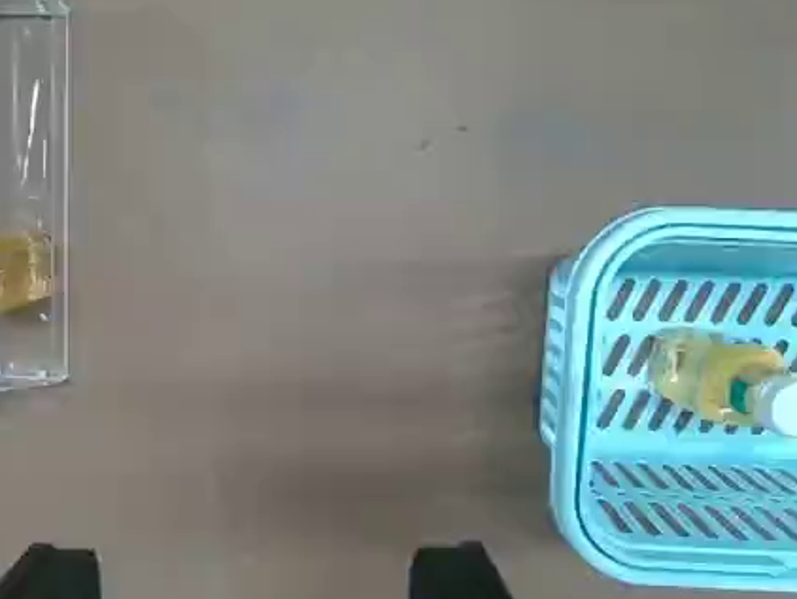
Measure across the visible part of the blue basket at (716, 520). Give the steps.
Actual size ~ 23.2 cm
Edges: (718, 588), (732, 208)
Size in the image = sqrt((732 - 718)**2 + (588 - 208)**2) = 380 px
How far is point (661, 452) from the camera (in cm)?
61.7
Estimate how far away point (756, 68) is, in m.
0.580
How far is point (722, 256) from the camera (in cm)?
58.7
